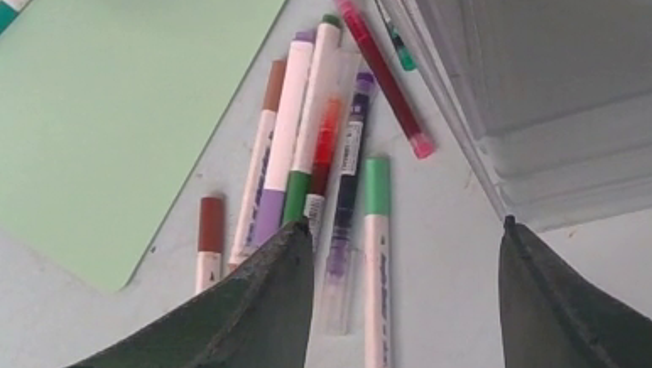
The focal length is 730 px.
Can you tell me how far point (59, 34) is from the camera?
480 mm

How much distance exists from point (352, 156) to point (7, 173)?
0.220m

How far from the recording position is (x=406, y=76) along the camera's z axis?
1.305ft

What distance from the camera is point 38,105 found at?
1.545 ft

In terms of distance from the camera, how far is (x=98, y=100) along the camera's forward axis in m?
0.458

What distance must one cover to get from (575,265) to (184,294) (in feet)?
0.681

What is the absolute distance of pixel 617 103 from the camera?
203 millimetres

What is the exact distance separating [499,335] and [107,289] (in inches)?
8.59

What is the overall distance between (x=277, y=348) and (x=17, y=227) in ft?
1.264

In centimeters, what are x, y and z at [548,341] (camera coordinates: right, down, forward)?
(2.9, 2.0, 9.2)

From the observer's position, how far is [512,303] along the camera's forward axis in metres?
0.125

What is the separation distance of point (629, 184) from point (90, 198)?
11.89 inches

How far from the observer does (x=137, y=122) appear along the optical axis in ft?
1.461

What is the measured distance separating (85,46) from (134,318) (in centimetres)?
17.5

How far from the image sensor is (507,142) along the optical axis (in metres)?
0.222

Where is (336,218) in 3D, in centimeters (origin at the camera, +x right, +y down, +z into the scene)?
(0.7, 1.8, 38.5)

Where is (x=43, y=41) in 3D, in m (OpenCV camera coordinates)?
(-0.178, -0.091, 0.482)

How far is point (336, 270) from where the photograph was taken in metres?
0.381
